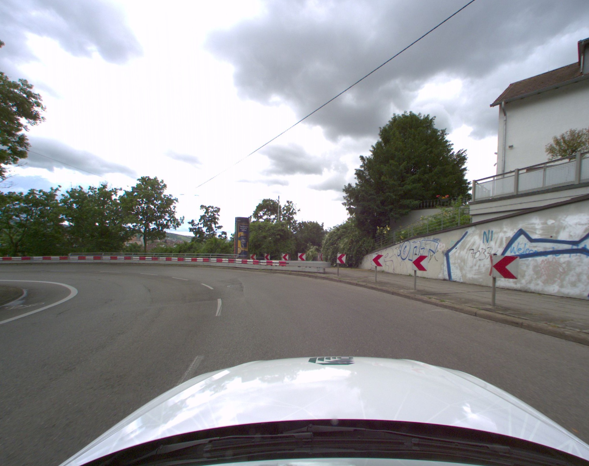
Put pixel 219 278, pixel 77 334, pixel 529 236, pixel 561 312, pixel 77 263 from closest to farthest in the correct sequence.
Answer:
pixel 561 312
pixel 77 334
pixel 529 236
pixel 219 278
pixel 77 263

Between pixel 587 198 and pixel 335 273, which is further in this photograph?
pixel 335 273

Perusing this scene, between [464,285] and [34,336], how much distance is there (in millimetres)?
12632

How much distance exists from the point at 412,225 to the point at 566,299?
473 inches

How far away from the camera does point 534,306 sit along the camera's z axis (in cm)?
581

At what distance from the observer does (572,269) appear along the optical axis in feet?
22.5

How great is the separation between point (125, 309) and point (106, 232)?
38.9m

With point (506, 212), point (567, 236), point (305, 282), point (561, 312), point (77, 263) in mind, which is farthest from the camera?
point (77, 263)

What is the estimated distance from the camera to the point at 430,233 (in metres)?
13.0

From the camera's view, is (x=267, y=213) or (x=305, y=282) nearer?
(x=305, y=282)

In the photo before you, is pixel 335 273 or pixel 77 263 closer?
pixel 335 273

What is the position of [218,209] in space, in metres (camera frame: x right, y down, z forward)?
(-10.90, -3.35, 42.75)

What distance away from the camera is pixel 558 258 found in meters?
7.26

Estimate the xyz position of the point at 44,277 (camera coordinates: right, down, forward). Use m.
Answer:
(-19.71, 3.59, 24.30)

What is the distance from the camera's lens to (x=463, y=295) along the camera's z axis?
7.48 meters

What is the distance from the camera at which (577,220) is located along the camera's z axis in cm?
701

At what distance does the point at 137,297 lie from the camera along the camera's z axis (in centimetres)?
1199

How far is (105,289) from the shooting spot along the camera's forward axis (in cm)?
1575

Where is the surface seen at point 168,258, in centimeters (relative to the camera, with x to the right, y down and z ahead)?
(-1349, 289, 3161)

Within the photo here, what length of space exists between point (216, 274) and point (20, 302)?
9941 mm

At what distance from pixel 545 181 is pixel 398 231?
8.07m

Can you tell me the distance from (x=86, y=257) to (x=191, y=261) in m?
14.9

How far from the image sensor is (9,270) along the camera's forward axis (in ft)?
97.9
